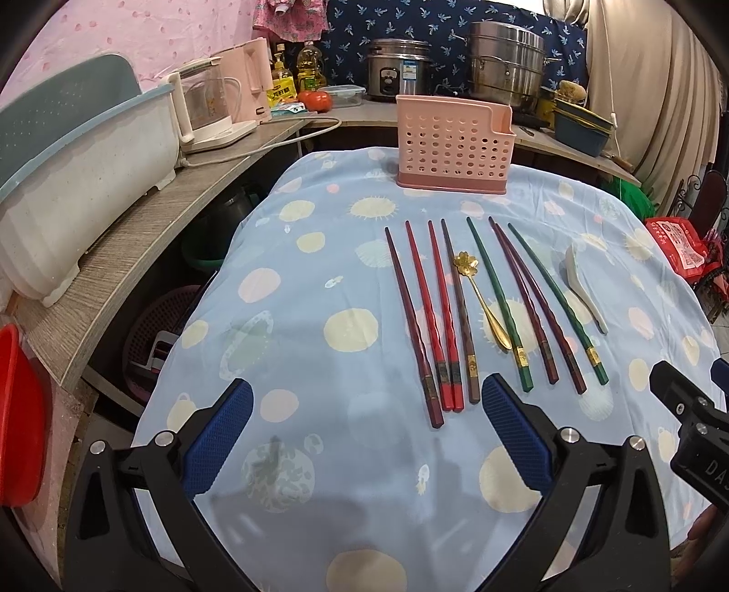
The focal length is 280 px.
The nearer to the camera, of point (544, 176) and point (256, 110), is point (544, 176).
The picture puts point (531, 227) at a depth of 32.9 centimeters.
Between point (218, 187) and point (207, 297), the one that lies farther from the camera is point (218, 187).
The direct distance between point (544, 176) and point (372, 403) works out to 50.0 centimeters.
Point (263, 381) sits 20.4 centimeters from the camera.
